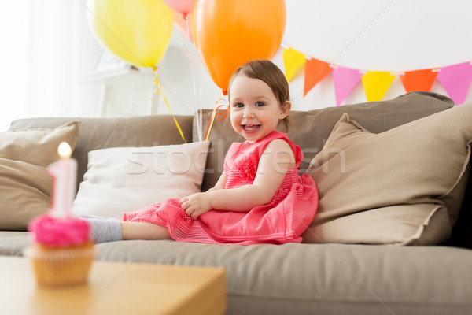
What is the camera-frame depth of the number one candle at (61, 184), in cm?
34.9
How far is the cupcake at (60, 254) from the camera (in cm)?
36.0
